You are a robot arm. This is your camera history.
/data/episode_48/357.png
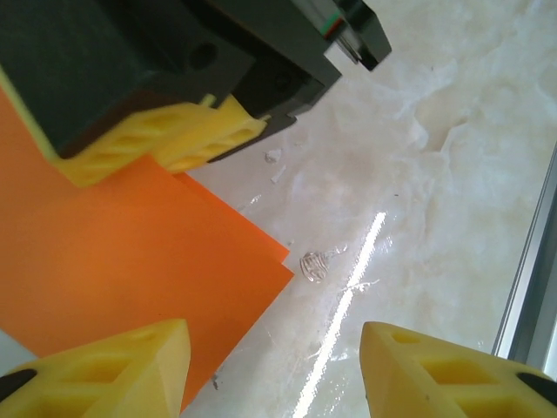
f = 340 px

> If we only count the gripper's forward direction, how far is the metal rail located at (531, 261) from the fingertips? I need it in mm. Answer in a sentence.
The approach-axis offset between the TCP and the metal rail located at (531, 261) is 89 mm.
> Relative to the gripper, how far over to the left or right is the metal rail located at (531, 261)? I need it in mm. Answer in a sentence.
Measured sideways from the fingers, the position of the metal rail located at (531, 261) is 143 mm to the right.
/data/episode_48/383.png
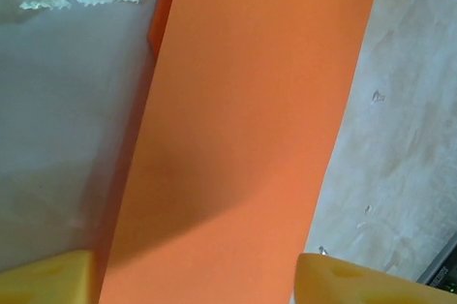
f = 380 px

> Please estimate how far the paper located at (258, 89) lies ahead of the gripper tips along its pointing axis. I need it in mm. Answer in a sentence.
In the pointing direction, the distance still to close between the jaws and the paper located at (258, 89) is 42 mm.
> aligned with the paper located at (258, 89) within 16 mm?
No
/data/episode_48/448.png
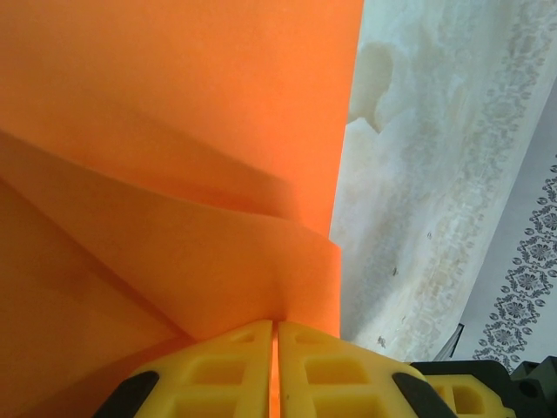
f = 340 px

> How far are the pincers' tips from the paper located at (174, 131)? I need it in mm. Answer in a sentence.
Measured from the fingertips, the paper located at (174, 131) is 60 mm away.
